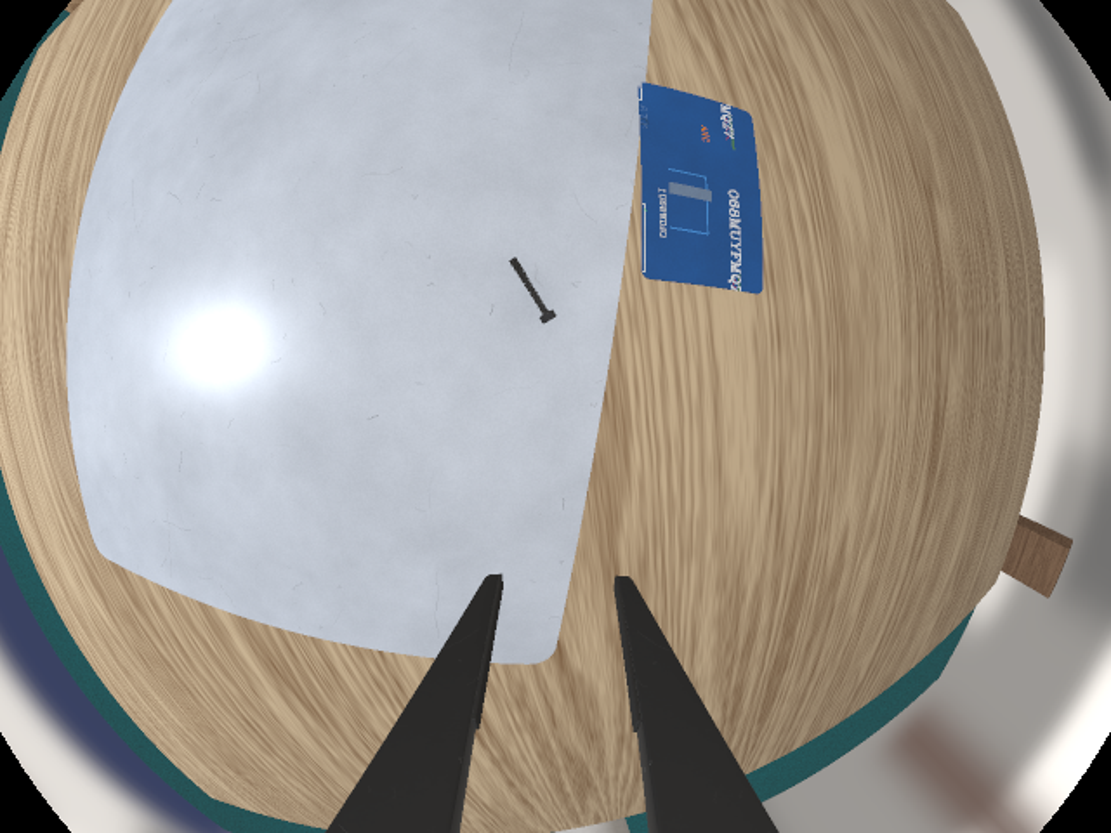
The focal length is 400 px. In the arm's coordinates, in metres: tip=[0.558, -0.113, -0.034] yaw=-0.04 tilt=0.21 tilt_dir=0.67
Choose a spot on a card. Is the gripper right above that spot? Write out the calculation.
Card: pixel (698, 191)
Where the gripper would land: (535, 494)
Error right in the picture ≈ 0.062 m
Error up in the picture ≈ 0.117 m
Picture right, in the arm's axes = (cos(yaw), sin(yaw)) = (cos(-0.04), sin(-0.04)) = (0.999, -0.040)
Picture up, in the arm's axes = (-sin(yaw), cos(yaw)) = (0.040, 0.999)
Move = error right × picture right + error up × picture up = 0.062 × (0.999, -0.040) + 0.117 × (0.040, 0.999) = (0.067, 0.114) m
Goal = tip + move = (0.558, -0.113) + (0.067, 0.114) = (0.625, 0.001) m
Length of the move = √(0.067² + 0.114²) = 0.132 m
Lined up (within 0.02 m)? 0.132 ≥ 0.02, so no
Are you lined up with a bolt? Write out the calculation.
Bolt: pixel (533, 294)
Where the gripper would land: (535, 494)
Error right in the picture ≈ 0.000 m
Error up in the picture ≈ 0.072 m
Picture right, in the arm's axes = (cos(yaw), sin(yaw)) = (cos(-0.04), sin(-0.04)) = (0.999, -0.040)
Picture up, in the arm's axes = (-sin(yaw), cos(yaw)) = (0.040, 0.999)
Move = error right × picture right + error up × picture up = 0.000 × (0.999, -0.040) + 0.072 × (0.040, 0.999) = (0.003, 0.072) m
Goal = tip + move = (0.558, -0.113) + (0.003, 0.072) = (0.561, -0.041) m
Length of the move = √(0.003² + 0.072²) = 0.072 m
Lined up (within 0.02 m)? 0.072 ≥ 0.02, so no
